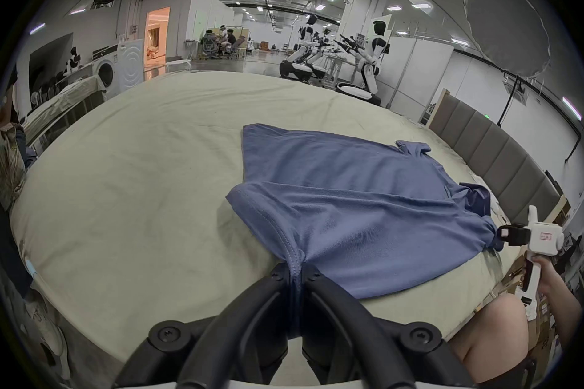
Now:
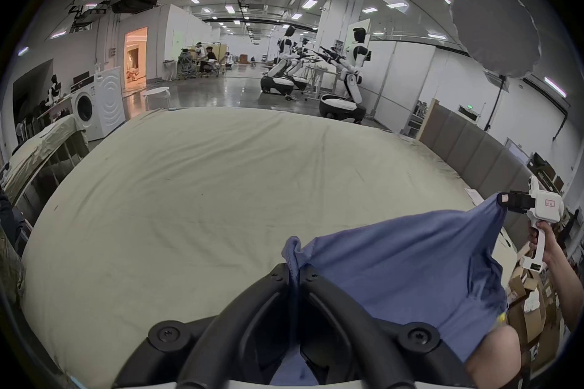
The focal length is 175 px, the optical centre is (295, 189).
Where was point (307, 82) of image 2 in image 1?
[325, 72]
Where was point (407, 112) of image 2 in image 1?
[421, 108]
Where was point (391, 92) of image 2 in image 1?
[407, 88]
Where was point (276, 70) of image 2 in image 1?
[296, 56]
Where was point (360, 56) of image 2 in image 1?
[378, 48]
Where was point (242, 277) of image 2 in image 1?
[234, 159]
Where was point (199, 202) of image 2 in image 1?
[210, 117]
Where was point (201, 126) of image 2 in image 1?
[220, 81]
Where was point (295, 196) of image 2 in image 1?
[297, 123]
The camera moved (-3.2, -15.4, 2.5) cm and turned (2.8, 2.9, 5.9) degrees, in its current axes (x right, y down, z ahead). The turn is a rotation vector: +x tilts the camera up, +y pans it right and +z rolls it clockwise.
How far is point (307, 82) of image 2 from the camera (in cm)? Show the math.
In image 1: (325, 72)
Lens distortion: too large to triangulate
Depth by eye ~ 436.1 cm
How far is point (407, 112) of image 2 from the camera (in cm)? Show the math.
In image 1: (421, 108)
Lens distortion: too large to triangulate
Depth by eye ~ 234.6 cm
